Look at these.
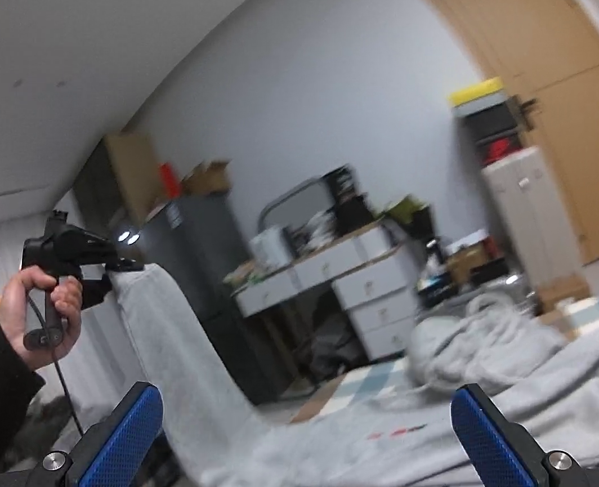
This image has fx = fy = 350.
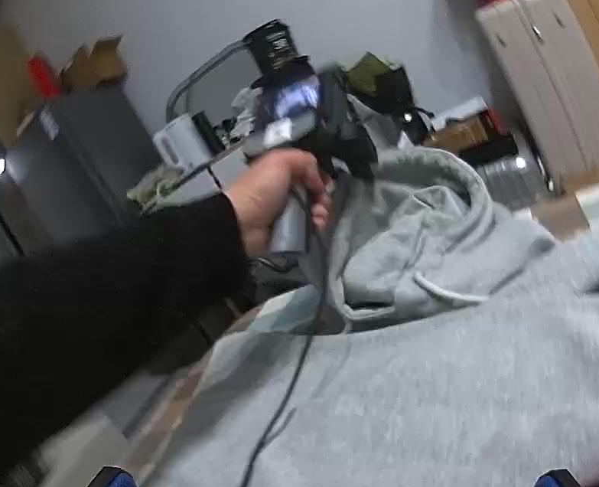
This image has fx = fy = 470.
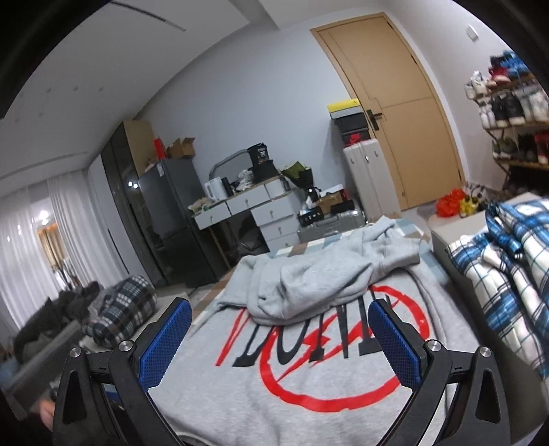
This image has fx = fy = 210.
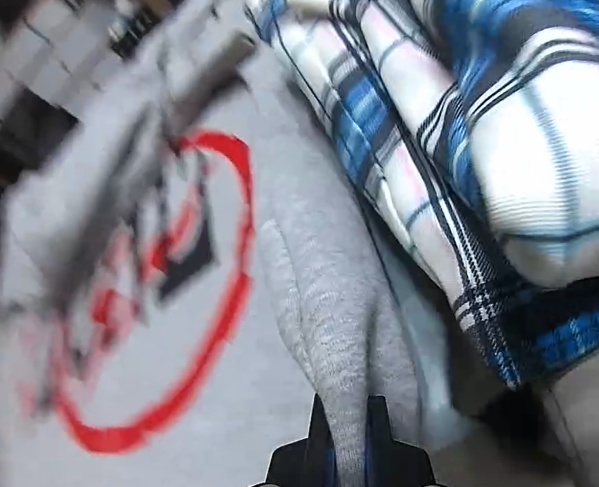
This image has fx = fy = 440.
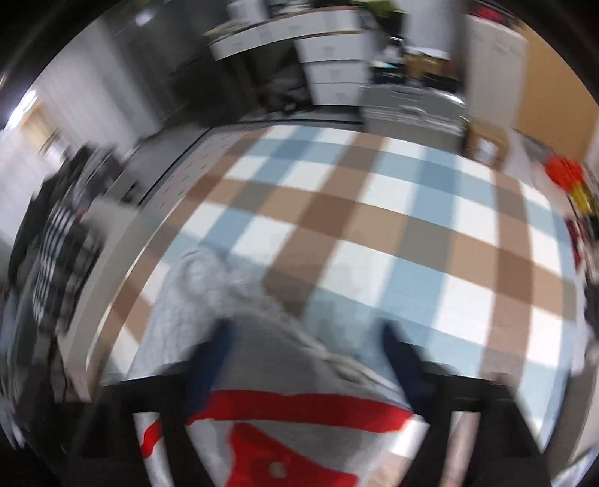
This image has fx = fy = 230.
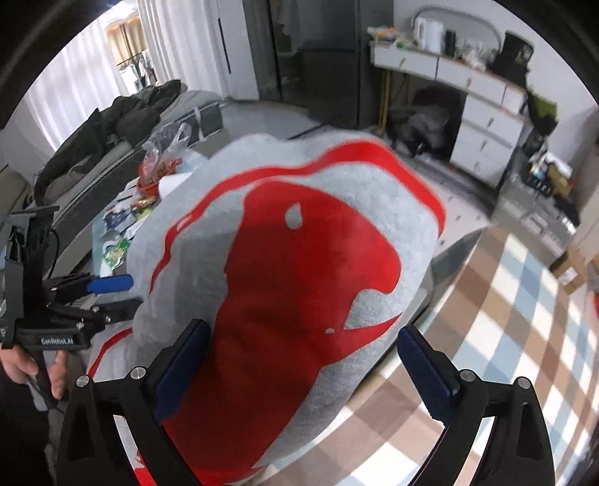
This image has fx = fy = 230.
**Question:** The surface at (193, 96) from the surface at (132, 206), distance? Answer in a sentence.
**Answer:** As the crow flies, the surface at (193, 96) to the surface at (132, 206) is 0.81 m.

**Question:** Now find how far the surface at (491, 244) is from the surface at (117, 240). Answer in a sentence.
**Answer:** The Euclidean distance from the surface at (117, 240) to the surface at (491, 244) measures 0.86 m.

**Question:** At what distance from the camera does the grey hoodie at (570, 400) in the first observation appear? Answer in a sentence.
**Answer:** The distance between the lens and the grey hoodie at (570, 400) in the first observation is 0.28 m.

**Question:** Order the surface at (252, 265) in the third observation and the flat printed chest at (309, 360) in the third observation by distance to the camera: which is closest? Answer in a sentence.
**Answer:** Comparing how far the surface at (252, 265) in the third observation and the flat printed chest at (309, 360) in the third observation are from the camera, the nearer is the flat printed chest at (309, 360) in the third observation.

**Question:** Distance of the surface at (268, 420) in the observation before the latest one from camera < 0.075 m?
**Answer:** No.

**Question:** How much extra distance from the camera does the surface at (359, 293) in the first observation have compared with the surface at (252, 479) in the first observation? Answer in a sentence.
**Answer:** The surface at (359, 293) in the first observation sits deeper in the scene than the surface at (252, 479) in the first observation, by 1.22 m.

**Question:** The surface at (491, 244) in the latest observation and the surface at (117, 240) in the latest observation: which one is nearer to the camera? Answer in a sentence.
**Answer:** Of the two, the surface at (491, 244) in the latest observation and the surface at (117, 240) in the latest observation, the one nearest the camera is the surface at (491, 244) in the latest observation.

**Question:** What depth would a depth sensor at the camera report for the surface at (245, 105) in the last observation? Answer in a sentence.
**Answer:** The distance between the lens and the surface at (245, 105) in the last observation is 1.92 m.

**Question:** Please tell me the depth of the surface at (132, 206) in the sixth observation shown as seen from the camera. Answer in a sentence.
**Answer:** The scene depth at the surface at (132, 206) in the sixth observation shown is 0.53 m.

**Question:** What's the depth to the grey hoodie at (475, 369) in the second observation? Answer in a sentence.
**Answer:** Measured from the camera, the grey hoodie at (475, 369) in the second observation is 0.31 m away.

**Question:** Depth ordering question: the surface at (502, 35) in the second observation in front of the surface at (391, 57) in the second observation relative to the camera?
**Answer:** Yes.

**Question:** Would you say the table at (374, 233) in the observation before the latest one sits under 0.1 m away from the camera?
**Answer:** No.

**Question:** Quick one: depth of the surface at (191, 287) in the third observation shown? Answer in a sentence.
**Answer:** The surface at (191, 287) in the third observation shown appears at a camera distance of 2.17 m.

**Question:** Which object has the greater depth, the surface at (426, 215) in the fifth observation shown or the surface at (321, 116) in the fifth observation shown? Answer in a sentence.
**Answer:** Between the surface at (426, 215) in the fifth observation shown and the surface at (321, 116) in the fifth observation shown, the greater distance from the camera belongs to the surface at (321, 116) in the fifth observation shown.

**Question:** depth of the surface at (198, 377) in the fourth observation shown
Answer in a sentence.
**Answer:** The estimated depth of the surface at (198, 377) in the fourth observation shown from the camera is 0.23 m.

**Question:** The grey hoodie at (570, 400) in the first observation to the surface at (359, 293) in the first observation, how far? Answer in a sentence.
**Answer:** The real-world distance between the grey hoodie at (570, 400) in the first observation and the surface at (359, 293) in the first observation is approximately 1.34 m.

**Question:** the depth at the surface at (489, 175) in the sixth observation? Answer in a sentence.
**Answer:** The depth of the surface at (489, 175) in the sixth observation is 0.92 m.

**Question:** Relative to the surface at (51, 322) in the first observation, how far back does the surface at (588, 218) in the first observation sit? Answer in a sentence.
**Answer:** Measured from the camera, the surface at (588, 218) in the first observation sits behind the surface at (51, 322) in the first observation by 1.13 m.

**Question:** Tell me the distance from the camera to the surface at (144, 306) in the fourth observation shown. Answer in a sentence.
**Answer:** Looking through the camera, the surface at (144, 306) in the fourth observation shown is about 0.30 m away.

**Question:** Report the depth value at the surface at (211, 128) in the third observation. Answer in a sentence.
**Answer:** From the lens, the surface at (211, 128) in the third observation is about 1.97 m away.

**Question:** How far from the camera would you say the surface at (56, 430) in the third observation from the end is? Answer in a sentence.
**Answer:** The surface at (56, 430) in the third observation from the end has a depth from the camera of 0.32 m.

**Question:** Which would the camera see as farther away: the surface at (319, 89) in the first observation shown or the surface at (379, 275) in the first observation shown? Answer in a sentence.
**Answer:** Of the pair the surface at (319, 89) in the first observation shown and the surface at (379, 275) in the first observation shown, the one farther out is the surface at (319, 89) in the first observation shown.

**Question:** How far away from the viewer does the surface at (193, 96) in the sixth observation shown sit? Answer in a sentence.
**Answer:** In camera coordinates, the surface at (193, 96) in the sixth observation shown has a depth of 0.90 m.

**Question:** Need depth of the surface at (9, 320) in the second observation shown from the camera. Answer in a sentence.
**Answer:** Seen from the camera, the surface at (9, 320) in the second observation shown lies at a depth of 0.25 m.

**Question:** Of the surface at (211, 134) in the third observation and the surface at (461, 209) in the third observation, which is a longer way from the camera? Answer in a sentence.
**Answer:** Seen from the camera, of the surface at (211, 134) in the third observation and the surface at (461, 209) in the third observation the further one is the surface at (211, 134) in the third observation.

